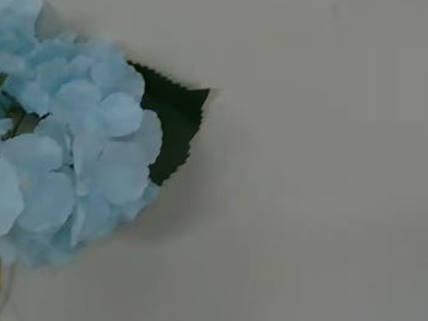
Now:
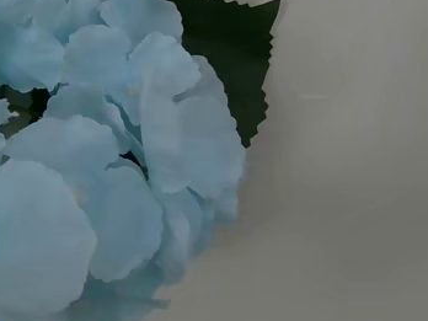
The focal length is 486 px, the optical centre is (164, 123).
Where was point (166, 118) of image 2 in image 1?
[95, 152]
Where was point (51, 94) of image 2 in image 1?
[41, 118]
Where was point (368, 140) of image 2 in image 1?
[261, 197]
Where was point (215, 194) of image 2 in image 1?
[118, 203]
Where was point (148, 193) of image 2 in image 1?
[68, 191]
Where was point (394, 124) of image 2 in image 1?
[281, 191]
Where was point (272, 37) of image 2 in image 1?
[203, 111]
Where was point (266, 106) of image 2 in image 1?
[188, 155]
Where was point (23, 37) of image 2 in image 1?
[29, 85]
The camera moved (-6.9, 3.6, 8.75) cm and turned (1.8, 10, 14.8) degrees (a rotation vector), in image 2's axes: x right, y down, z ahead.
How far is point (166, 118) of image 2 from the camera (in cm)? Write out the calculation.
Match in image 1: (95, 152)
Lens distortion: small
Corrected for the turn = (95, 152) rotated by (-1.8, -10, -14.8) degrees = (18, 197)
Shift in x = 18 - 166 = -148 px
Pixels from centre = 18 - 164 = -146 px
Depth = (focal length * move right - pixels from centre * move ahead) / shift = (486 * (-6.9) - (-146) * 8.75) / (-148) = (-3353.4 - (-1277.5)) / (-148) = -2075.9 / (-148) = 14.0 cm
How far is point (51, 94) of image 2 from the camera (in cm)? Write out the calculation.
Match in image 1: (41, 118)
Lens distortion: small
Corrected for the turn = (41, 118) rotated by (-1.8, -10, -14.8) degrees = (-49, 178)
Shift in x = -49 - 51 = -100 px
Pixels from centre = -49 - 164 = -213 px
Depth = (focal length * move right - pixels from centre * move ahead) / shift = (486 * (-6.9) - (-213) * 8.75) / (-100) = (-3353.4 - (-1863.75)) / (-100) = -1489.65 / (-100) = 14.9 cm
